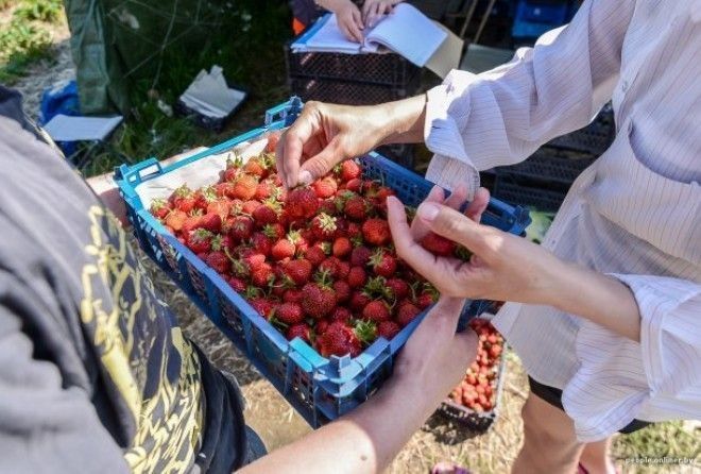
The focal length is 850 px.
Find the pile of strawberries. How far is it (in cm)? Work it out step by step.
Position in the image: (304, 252)
Opposite edges: (176, 190), (425, 307)
Span in pixels = √((425 − 176)² + (307 − 190)²) = 275 px
True span ≈ 37.2 cm
Distance from the camera = focal length × true span ÷ span in pixels = 850 × 37.2 ÷ 275 = 115.0 cm
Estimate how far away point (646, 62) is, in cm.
91.4
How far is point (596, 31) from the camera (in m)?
1.011
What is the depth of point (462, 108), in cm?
107.8
